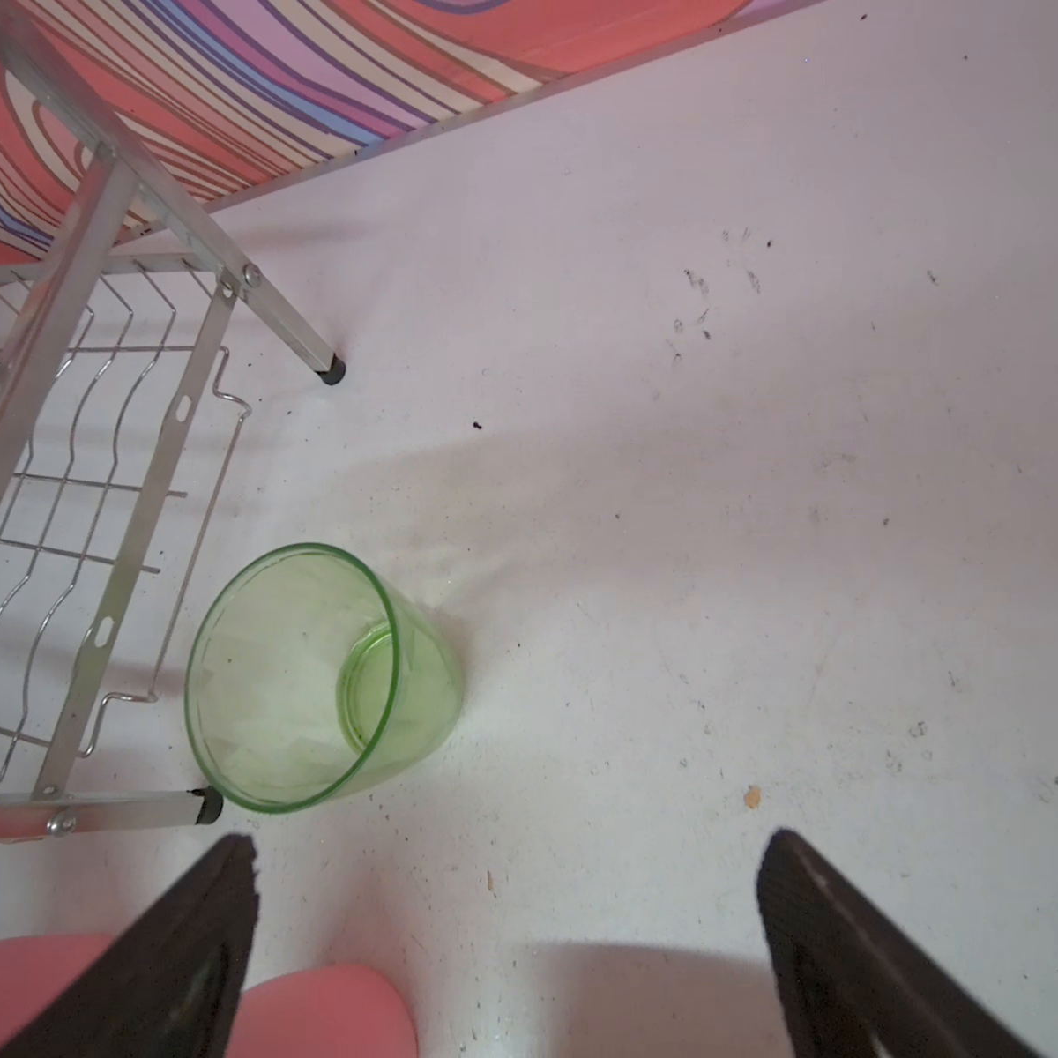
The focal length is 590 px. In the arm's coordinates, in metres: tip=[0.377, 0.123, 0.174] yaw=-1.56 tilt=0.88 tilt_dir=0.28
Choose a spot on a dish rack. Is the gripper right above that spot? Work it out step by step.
Dish rack: at (23, 406)
Where the gripper would land: (614, 808)
Offset right in the picture ~ -0.167 m
Offset up in the picture ~ 0.122 m
Picture right, in the arm's axes = (cos(yaw), sin(yaw)) = (cos(-1.56), sin(-1.56)) = (0.011, -1.000)
Picture up, in the arm's axes = (-sin(yaw), cos(yaw)) = (1.000, 0.011)
Move = offset right * picture right + offset up * picture up = -0.167 * (0.011, -1.000) + 0.122 * (1.000, 0.011) = (0.120, 0.168) m
New position = tip + move = (0.377, 0.123) + (0.120, 0.168) = (0.497, 0.291) m
Distance to move = sqrt(0.120**2 + 0.168**2) = 0.206 m
Lined up (within 0.02 m)? 0.206 >= 0.02, so no
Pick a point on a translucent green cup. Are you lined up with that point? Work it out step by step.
Translucent green cup: at (346, 692)
Where the gripper would land: (614, 808)
Offset right in the picture ~ -0.122 m
Offset up in the picture ~ 0.047 m
Picture right, in the arm's axes = (cos(yaw), sin(yaw)) = (cos(-1.56), sin(-1.56)) = (0.011, -1.000)
Picture up, in the arm's axes = (-sin(yaw), cos(yaw)) = (1.000, 0.011)
Move = offset right * picture right + offset up * picture up = -0.122 * (0.011, -1.000) + 0.047 * (1.000, 0.011) = (0.046, 0.123) m
New position = tip + move = (0.377, 0.123) + (0.046, 0.123) = (0.423, 0.246) m
Distance to move = sqrt(0.046**2 + 0.123**2) = 0.131 m
Lined up (within 0.02 m)? 0.131 >= 0.02, so no
